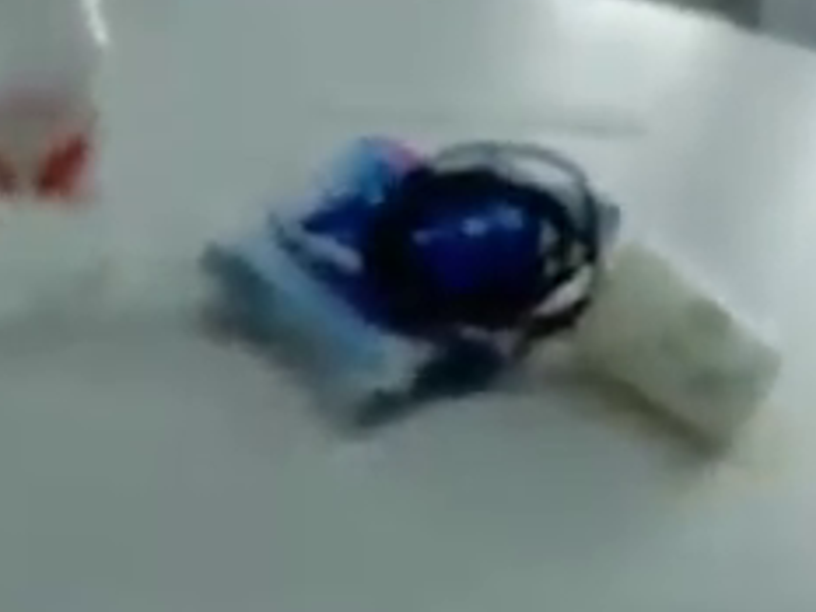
Splitting the photo down the middle, which half would be safe to throw away if the white paper cup is needed, right or left? Answer: left
If you kept only the pixel columns with index above width / 2, would the white paper cup still be visible? Answer: yes
